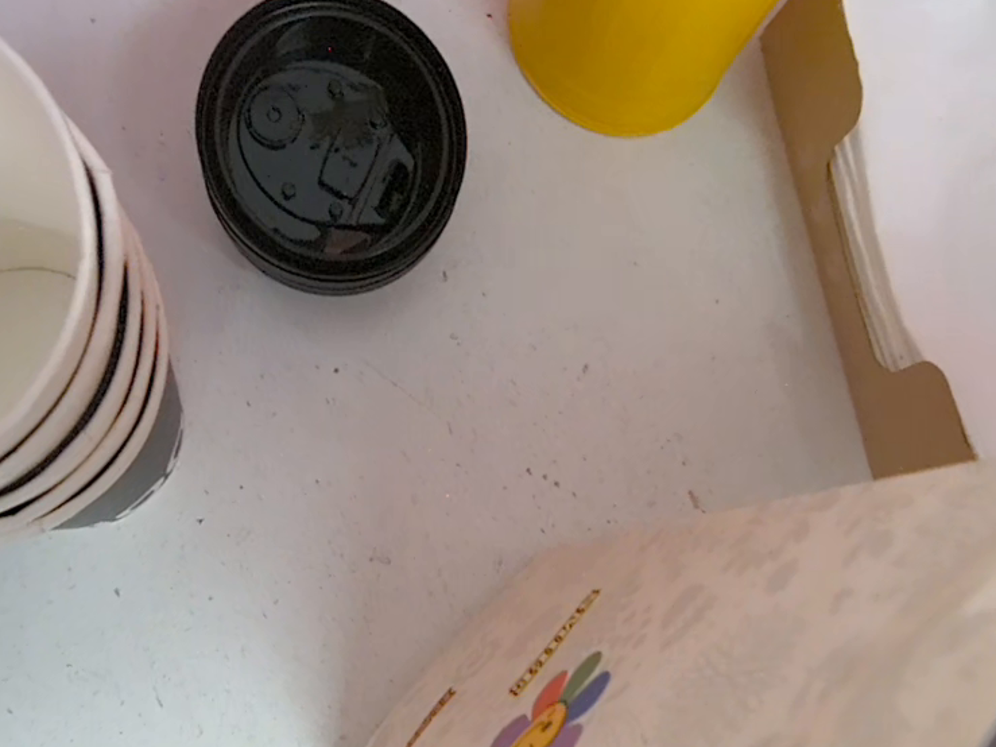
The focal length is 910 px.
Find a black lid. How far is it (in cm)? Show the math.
Location: (330, 127)
Edges: (201, 161), (463, 118)
Apparent size = sqrt((463 - 201)^2 + (161 - 118)^2) = 266 px
Physical size: about 9.0 cm
Depth = focal length * physical size / apparent size = 910 * 9.0 / 266 = 30.8 cm
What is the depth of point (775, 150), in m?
0.367
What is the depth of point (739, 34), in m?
0.311
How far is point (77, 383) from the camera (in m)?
0.166
